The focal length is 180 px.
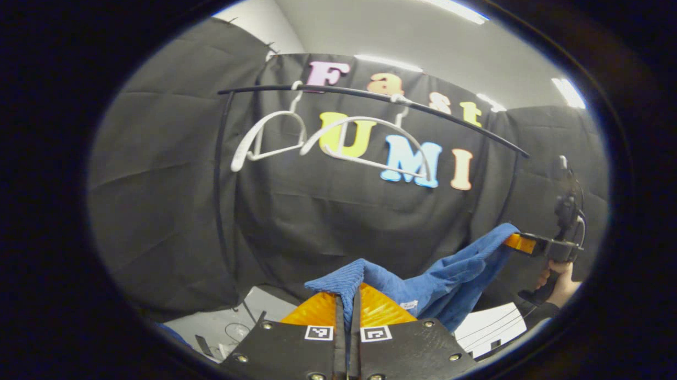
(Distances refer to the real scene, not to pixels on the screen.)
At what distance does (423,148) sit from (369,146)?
1.065 feet

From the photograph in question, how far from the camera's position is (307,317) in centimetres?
7.4

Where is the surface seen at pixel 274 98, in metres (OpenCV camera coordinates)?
(-0.421, -0.676, 0.936)

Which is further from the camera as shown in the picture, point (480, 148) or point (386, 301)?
point (480, 148)

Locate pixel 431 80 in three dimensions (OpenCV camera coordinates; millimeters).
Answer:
(598, -831, 809)

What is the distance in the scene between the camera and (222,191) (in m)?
0.826

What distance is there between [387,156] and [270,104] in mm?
827

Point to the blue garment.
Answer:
[431,284]

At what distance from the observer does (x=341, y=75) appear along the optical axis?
93.6 cm

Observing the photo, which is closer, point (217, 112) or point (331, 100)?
point (217, 112)

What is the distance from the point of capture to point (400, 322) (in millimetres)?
65

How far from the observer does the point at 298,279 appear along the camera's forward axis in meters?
1.077

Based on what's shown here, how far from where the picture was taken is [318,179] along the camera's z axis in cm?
92.4

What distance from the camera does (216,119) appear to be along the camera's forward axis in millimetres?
718

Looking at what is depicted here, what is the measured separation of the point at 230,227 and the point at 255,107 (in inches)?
33.80

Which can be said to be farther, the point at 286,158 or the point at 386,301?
the point at 286,158

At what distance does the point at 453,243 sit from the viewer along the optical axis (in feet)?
2.980

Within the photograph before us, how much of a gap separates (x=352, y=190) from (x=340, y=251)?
42.8cm
